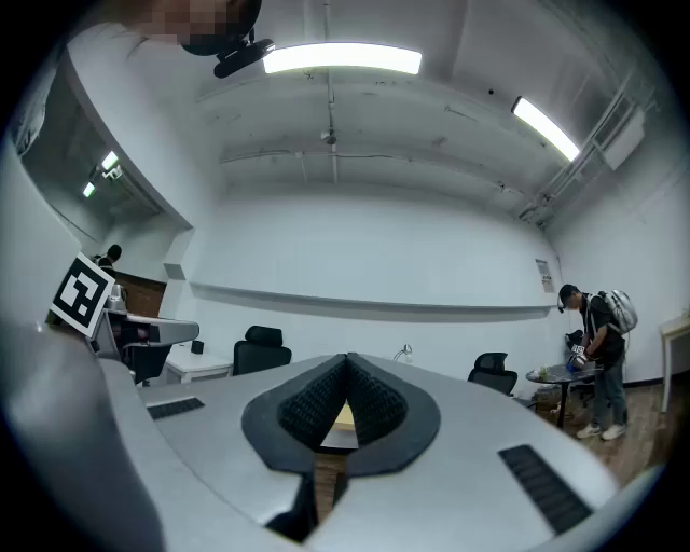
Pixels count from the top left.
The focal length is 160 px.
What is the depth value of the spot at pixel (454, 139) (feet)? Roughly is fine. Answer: 5 feet
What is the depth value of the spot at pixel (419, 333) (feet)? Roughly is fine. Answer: 5 feet
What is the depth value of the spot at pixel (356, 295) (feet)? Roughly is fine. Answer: 5 feet
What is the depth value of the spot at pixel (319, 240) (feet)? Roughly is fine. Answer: 6 feet
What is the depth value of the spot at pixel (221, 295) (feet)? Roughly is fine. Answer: 5 feet
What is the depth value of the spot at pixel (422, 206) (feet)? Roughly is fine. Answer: 6 feet
